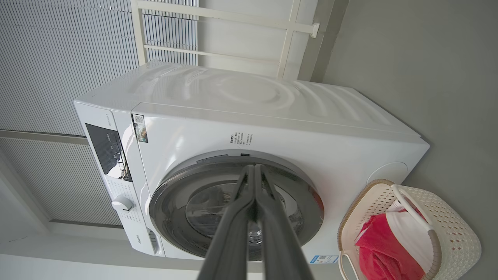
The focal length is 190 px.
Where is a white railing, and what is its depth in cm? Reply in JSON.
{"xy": [289, 25], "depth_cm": 104.9}
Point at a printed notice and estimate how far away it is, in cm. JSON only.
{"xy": [241, 138], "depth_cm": 42.5}
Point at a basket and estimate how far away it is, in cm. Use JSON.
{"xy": [453, 238], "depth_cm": 30.5}
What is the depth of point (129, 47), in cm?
120.0
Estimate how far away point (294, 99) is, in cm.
56.6
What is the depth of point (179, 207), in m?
0.524
